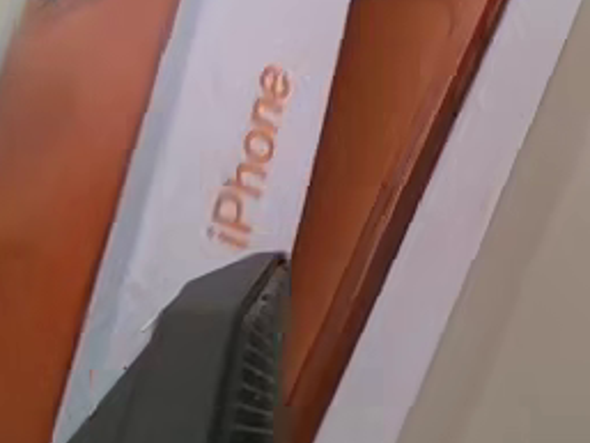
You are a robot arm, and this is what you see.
For the log: distance between the white box at 545,63 and the surface at 223,58?
=> 6.3 centimeters or so.
depth of the white box at 545,63
=> 16.3 centimeters or so.
depth of the surface at 301,210
=> Around 13.9 centimeters.
The surface at 205,129 — depth?
=> Its depth is about 13.3 centimeters.
